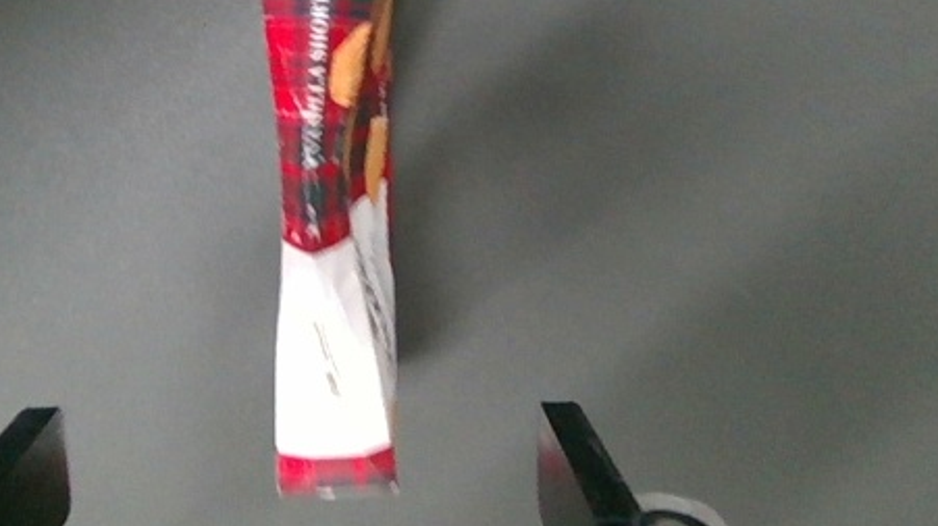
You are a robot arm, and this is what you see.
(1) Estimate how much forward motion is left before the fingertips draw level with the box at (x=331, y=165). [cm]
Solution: Close to 8.9 centimeters.
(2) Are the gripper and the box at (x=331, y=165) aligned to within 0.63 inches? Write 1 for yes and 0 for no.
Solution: 0
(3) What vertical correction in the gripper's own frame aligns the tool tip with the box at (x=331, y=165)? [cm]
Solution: Shift 3.5 centimeters up.
